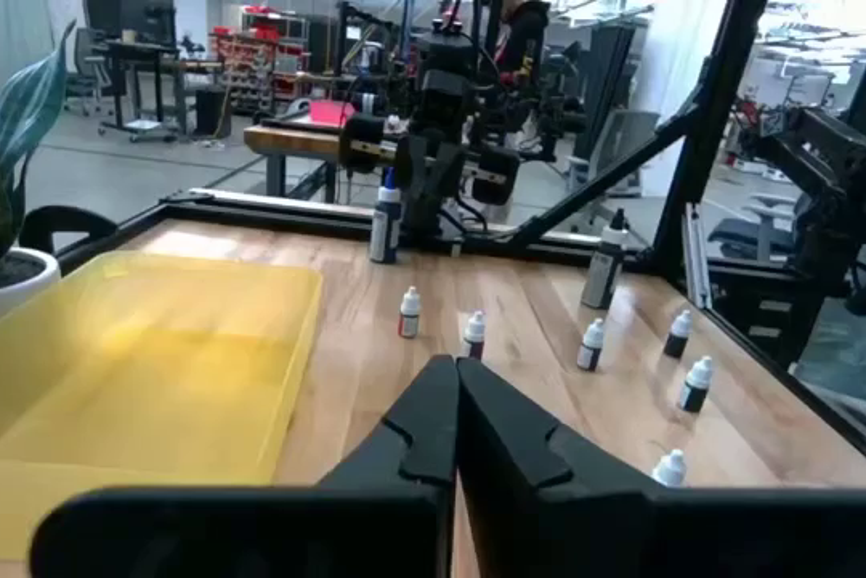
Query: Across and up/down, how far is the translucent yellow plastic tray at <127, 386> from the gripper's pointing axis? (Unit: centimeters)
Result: Left by 21.8 cm; down by 13.4 cm.
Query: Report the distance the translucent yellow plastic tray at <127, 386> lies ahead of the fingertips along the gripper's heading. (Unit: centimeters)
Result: 23.0 cm.
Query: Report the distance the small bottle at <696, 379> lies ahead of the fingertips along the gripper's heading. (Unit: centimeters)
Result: 27.8 cm.
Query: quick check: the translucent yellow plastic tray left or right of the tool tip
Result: Left.
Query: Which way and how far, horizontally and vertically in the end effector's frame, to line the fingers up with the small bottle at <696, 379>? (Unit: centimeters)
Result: Right by 22.0 cm; down by 15.5 cm.
